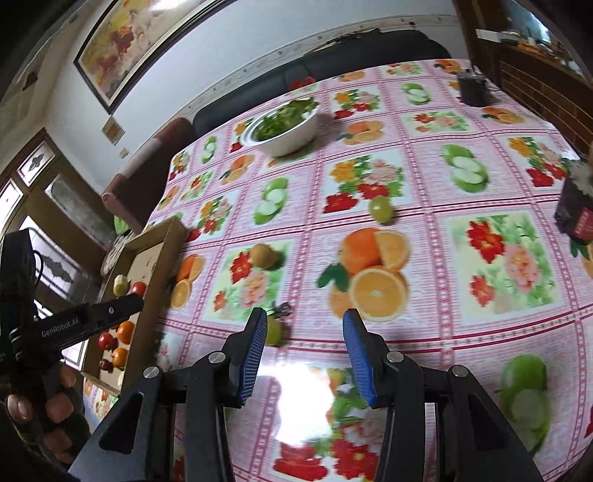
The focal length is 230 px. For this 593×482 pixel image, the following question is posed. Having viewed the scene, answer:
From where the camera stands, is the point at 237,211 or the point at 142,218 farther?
the point at 142,218

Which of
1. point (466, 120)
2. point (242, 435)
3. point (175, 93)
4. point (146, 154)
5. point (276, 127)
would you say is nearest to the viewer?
point (242, 435)

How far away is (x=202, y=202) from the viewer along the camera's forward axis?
0.398 meters

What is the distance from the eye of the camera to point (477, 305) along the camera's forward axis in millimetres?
123

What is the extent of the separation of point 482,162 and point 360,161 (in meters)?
0.155

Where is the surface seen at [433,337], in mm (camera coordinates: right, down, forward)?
(88, 55, 128)

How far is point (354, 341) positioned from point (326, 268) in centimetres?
11.8

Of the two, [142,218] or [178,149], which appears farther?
[178,149]

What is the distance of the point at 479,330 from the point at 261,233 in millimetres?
240

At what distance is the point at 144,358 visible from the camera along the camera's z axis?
219 mm

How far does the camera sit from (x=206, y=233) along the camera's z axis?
0.329m

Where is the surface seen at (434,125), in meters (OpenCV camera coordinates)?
(0.191, -0.188, 0.250)

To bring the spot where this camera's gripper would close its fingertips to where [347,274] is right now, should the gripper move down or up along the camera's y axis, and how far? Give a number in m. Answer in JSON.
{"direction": "up", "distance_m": 0.020}

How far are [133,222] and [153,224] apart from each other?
1.041 m

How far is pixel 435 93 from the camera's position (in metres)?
0.295

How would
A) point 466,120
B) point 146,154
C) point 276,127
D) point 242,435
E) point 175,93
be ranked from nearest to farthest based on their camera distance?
point 242,435, point 466,120, point 276,127, point 146,154, point 175,93

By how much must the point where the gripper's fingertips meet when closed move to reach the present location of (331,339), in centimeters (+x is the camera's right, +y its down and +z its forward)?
(2.0, 2.6, 3.2)

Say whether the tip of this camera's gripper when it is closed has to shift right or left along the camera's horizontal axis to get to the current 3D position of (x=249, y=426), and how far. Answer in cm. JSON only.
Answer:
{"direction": "left", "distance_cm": 4.3}

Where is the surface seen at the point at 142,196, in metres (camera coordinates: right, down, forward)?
(-1.051, -0.387, 1.194)

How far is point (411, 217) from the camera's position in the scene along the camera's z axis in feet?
0.626

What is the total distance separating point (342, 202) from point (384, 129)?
0.163 meters

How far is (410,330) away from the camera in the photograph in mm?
139

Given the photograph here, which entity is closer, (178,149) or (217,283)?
(217,283)

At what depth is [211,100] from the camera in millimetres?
1419

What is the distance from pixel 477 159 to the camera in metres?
0.186

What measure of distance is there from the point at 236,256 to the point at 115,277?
335mm

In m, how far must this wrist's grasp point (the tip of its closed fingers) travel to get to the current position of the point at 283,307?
0.070
